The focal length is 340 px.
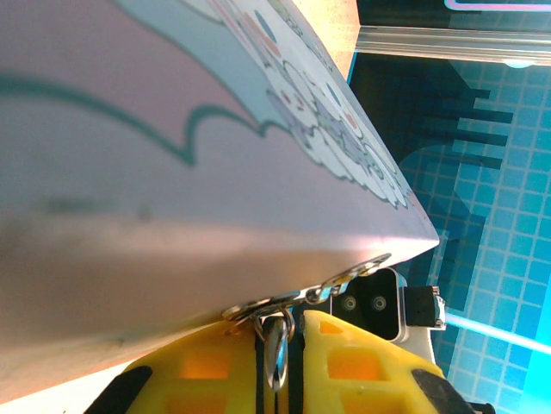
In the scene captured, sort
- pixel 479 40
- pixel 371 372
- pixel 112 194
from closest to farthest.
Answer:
pixel 112 194
pixel 371 372
pixel 479 40

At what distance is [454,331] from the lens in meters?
0.591

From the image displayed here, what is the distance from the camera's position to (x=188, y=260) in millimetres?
46

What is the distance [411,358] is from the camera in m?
0.065

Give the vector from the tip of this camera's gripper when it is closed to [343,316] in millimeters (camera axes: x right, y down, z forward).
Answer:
(40, 32, 107)

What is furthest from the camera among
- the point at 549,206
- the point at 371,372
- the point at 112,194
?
the point at 549,206

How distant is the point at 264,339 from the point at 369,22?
29.00 inches

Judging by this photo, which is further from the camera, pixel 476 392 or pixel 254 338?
pixel 476 392

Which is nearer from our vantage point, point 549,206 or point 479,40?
point 549,206

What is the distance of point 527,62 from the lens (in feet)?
1.944

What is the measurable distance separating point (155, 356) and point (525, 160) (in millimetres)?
707

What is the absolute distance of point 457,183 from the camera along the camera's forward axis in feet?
2.031

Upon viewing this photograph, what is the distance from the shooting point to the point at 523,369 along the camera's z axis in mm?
551

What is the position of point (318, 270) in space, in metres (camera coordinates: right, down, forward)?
(0.010, 0.014, 0.076)

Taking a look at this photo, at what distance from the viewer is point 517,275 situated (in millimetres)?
569

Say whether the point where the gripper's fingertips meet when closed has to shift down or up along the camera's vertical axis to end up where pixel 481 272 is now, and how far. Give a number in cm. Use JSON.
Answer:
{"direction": "down", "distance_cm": 8.2}

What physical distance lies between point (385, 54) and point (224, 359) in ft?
2.464

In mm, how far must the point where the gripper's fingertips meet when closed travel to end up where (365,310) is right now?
119

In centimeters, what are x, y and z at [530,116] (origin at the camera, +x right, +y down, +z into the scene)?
(45.5, -15.9, 59.0)

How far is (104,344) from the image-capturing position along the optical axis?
5.6 cm

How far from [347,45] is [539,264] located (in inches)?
19.60

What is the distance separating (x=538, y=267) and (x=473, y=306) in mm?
123

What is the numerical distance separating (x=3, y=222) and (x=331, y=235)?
0.053 m

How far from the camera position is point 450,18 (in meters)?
0.595

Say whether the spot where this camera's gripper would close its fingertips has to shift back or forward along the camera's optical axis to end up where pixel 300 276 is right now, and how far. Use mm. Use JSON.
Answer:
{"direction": "back", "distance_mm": 20}

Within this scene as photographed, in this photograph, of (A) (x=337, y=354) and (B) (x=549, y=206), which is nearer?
(A) (x=337, y=354)

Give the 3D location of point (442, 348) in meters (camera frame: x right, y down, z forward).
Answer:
(0.298, 0.254, 0.594)
